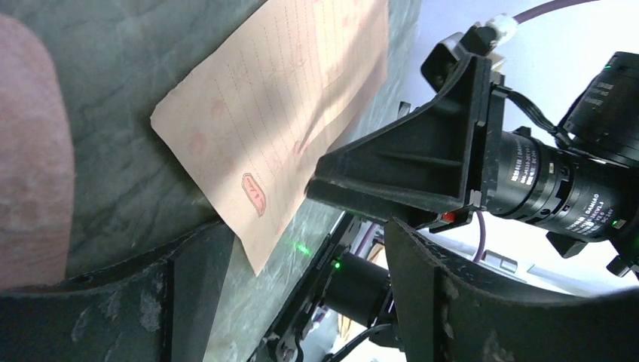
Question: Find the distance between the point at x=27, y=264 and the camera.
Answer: Approx. 7.8 cm

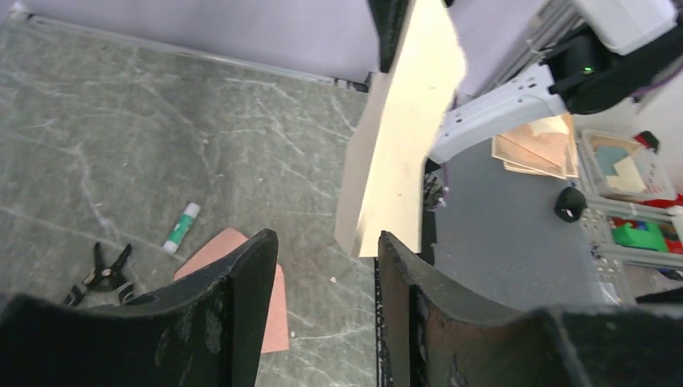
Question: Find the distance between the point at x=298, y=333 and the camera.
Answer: Approx. 53.0 cm

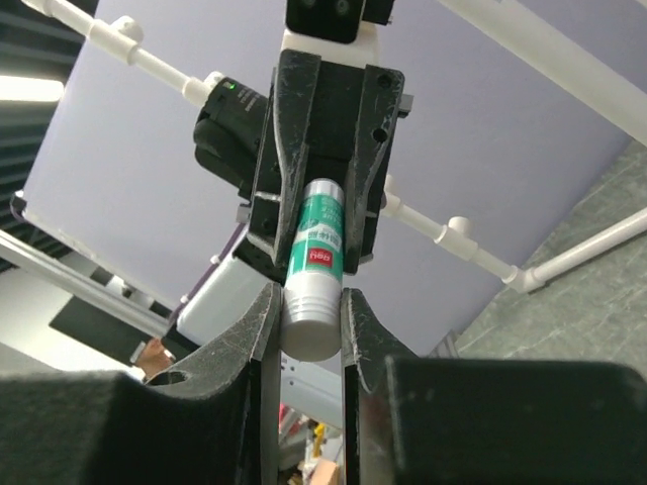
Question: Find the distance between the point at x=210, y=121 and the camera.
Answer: Approx. 30.9 cm

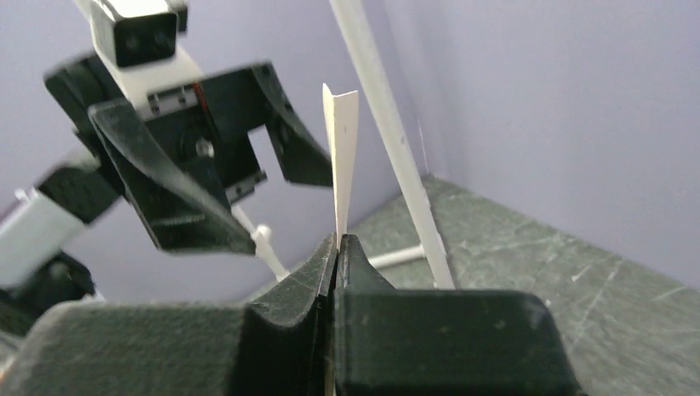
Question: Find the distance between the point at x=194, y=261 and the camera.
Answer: Approx. 83.2 cm

